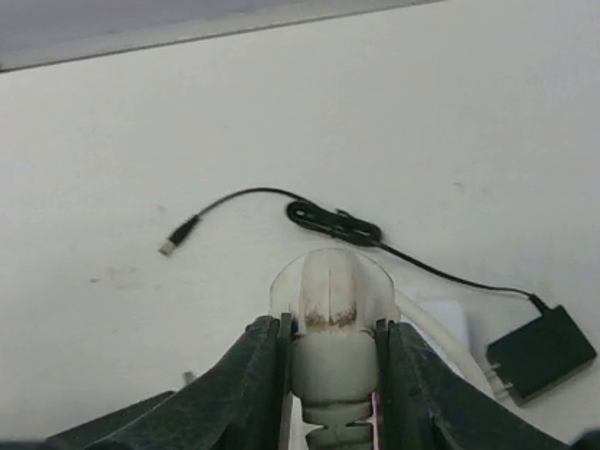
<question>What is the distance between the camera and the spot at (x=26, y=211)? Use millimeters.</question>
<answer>486 mm</answer>
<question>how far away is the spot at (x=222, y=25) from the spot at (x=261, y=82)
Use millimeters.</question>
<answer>78 mm</answer>
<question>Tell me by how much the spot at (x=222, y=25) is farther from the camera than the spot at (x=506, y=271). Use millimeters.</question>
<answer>155 mm</answer>
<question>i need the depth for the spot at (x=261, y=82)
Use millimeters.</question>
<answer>495 mm</answer>
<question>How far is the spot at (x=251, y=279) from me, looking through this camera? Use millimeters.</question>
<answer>418 mm</answer>
